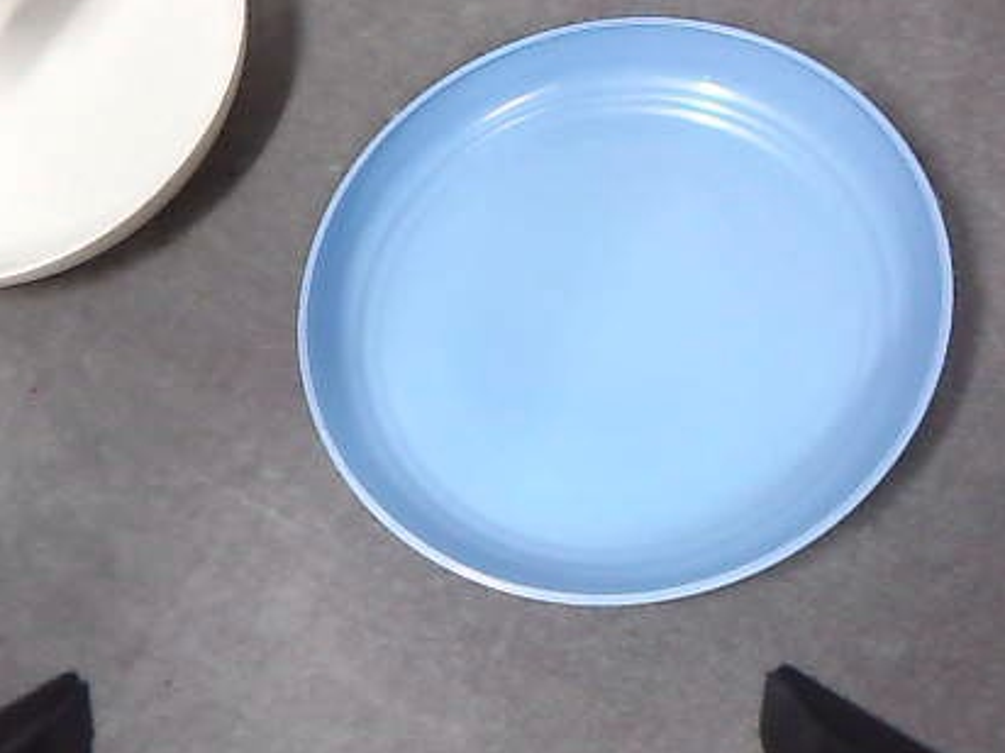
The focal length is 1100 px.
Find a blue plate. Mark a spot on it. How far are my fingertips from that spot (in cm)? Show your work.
Where the fingertips would meet: at (435, 706), depth ≈ 12.3 cm
Blue plate: at (628, 300), depth ≈ 36.1 cm
Forward = object depth - fingertip depth = 36.1 - 12.3 = 23.8 cm
Right of the fingertips ≈ 6.5 cm
Down from the fingertips ≈ -7.6 cm
Distance = √(forward² + right² + down²) = √(23.8² + 6.5² + (-7.6)²) = 25.8 cm
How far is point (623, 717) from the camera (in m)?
0.325
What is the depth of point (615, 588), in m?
0.320
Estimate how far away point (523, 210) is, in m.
0.379
